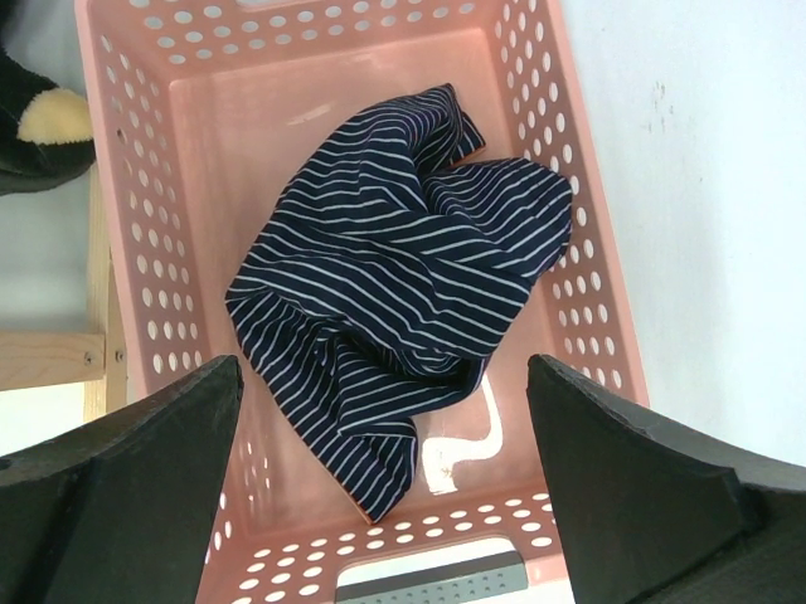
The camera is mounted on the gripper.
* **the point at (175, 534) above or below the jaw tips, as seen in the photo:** below
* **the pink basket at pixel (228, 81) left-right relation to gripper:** left
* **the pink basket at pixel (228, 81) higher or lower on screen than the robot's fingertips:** higher
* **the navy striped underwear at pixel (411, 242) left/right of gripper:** right
